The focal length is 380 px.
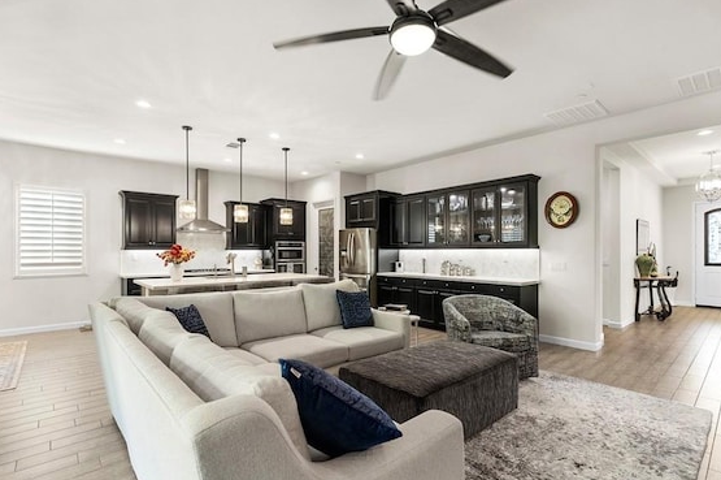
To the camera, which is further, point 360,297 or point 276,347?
point 360,297

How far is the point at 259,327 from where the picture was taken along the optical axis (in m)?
3.71

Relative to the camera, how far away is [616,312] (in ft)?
20.6

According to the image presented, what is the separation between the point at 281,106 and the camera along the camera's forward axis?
446cm

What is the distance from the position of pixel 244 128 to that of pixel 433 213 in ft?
11.4

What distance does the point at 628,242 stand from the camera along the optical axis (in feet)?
22.1

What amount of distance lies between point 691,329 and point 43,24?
29.5 feet

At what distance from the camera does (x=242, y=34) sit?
118 inches

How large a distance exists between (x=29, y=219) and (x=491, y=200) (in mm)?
7409

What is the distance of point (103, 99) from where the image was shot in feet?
13.9

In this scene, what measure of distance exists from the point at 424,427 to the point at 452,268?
17.6 ft

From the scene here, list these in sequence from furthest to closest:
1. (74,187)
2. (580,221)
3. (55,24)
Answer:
(74,187) → (580,221) → (55,24)

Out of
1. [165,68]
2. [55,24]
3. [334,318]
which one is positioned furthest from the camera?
[334,318]

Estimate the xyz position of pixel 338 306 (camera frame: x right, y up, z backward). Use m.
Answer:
(-0.25, -0.76, -4.27)

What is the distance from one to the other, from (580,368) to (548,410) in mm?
1430

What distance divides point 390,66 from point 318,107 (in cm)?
201

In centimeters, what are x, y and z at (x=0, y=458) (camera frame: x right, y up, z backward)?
(-236, -143, -247)

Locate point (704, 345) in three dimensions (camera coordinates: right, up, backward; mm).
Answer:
(4781, -1463, -5105)

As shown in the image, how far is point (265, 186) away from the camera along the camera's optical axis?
354 inches

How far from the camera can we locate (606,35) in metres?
2.93

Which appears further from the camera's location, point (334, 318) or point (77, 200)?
point (77, 200)

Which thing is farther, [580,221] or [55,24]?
[580,221]

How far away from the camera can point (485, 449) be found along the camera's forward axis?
2.47 m
